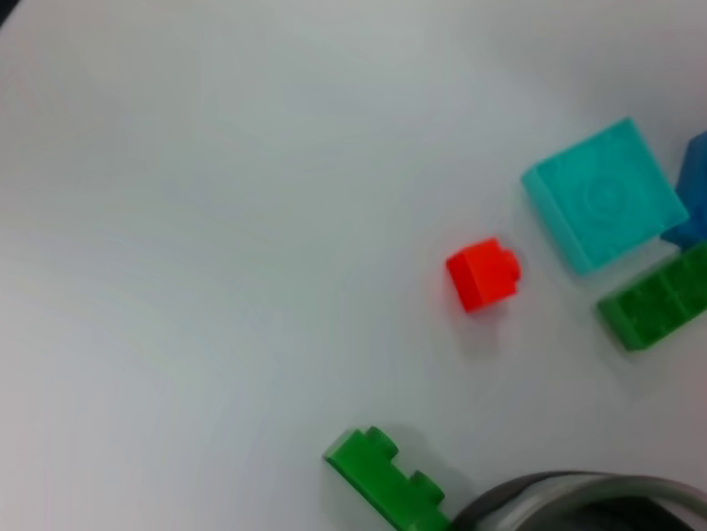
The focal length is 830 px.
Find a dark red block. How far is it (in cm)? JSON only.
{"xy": [484, 269], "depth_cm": 21.5}
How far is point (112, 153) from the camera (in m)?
0.223
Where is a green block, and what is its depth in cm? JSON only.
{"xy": [408, 502], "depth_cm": 20.4}
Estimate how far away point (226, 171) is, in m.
0.225
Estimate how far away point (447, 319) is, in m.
0.223
